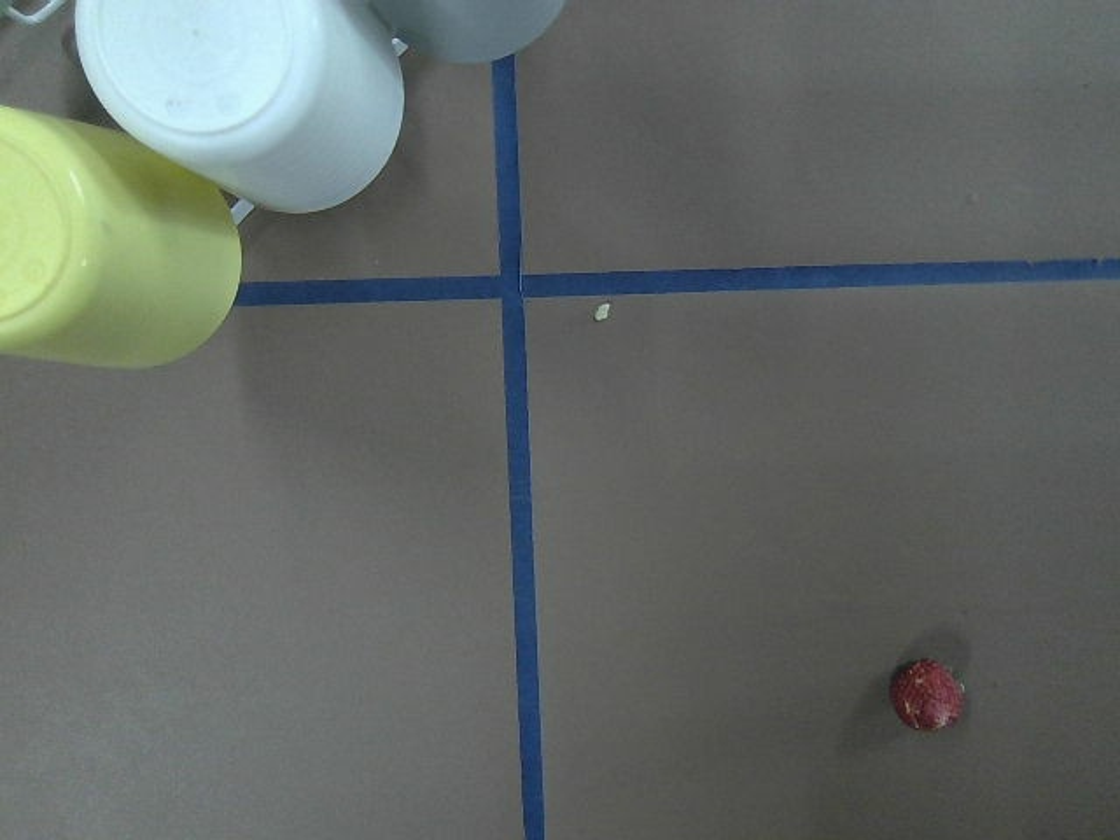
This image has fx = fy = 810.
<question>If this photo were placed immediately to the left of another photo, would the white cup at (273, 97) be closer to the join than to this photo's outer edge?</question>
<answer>No</answer>
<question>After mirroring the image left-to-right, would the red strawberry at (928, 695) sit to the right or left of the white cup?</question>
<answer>Left</answer>
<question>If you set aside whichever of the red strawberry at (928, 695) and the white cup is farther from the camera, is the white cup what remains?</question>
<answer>Yes</answer>
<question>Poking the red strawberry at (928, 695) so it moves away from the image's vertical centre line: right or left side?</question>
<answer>Left</answer>
